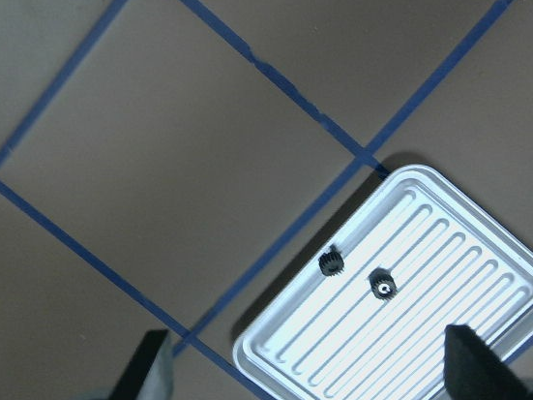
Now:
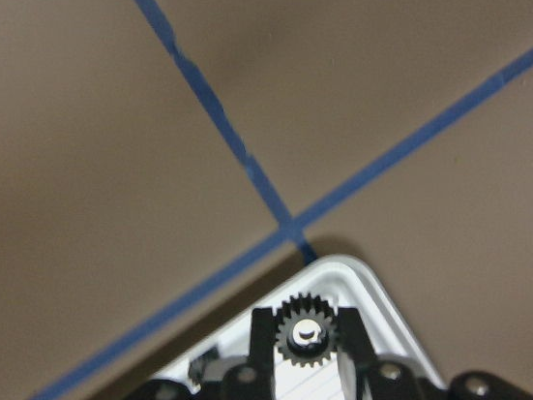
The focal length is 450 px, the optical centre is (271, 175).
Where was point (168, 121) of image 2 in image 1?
[262, 106]
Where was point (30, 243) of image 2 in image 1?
[198, 208]
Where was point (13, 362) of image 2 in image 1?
[208, 284]
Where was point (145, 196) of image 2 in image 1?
[260, 160]
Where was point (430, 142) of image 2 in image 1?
[456, 67]
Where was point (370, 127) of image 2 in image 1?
[405, 69]
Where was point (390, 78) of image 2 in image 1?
[412, 28]
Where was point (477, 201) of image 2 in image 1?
[505, 101]
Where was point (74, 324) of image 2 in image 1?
[238, 253]
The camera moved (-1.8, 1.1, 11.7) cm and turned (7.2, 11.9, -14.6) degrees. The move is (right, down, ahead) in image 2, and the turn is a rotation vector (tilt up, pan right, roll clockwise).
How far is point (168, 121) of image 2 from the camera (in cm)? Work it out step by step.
Match in image 1: (262, 106)
Lens distortion: small
Without the rotation = (262, 106) rotated by (-7.2, -11.9, 14.6) degrees = (179, 150)
Parallax in y = 150 - 121 = 29 px
Pixels from centre = 150 - 175 = -25 px
Depth = (focal length · move down - pixels from centre · move ahead) / parallax = (450 · 1.1 - (-25) · 11.7) / 29 = (495 - (-292.5)) / 29 = 787.5 / 29 = 27.2 cm
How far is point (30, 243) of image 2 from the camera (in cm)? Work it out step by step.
Match in image 1: (198, 208)
Lens distortion: small
Without the rotation = (198, 208) rotated by (-7.2, -11.9, 14.6) degrees = (82, 235)
Parallax in x = 82 - 30 = 52 px
Pixels from centre = 82 - 271 = -189 px
Depth = (focal length · move right - pixels from centre · move ahead) / parallax = (450 · (-1.8) - (-189) · 11.7) / 52 = (-810 - (-2211.3)) / 52 = 1401.3 / 52 = 26.9 cm
